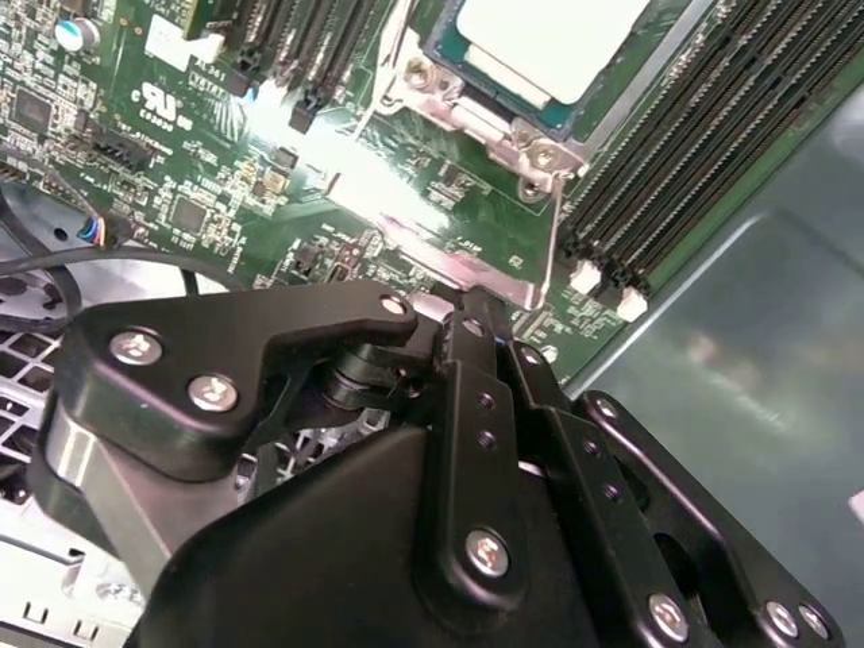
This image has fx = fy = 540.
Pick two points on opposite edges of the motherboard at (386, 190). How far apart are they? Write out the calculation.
Physical size ~ 25.8 cm
Edge pixels: (37, 190), (752, 190)
Apparent size = 752 - 37 = 715 px
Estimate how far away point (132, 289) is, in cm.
23.7
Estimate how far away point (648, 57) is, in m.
0.160
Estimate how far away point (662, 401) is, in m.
0.208
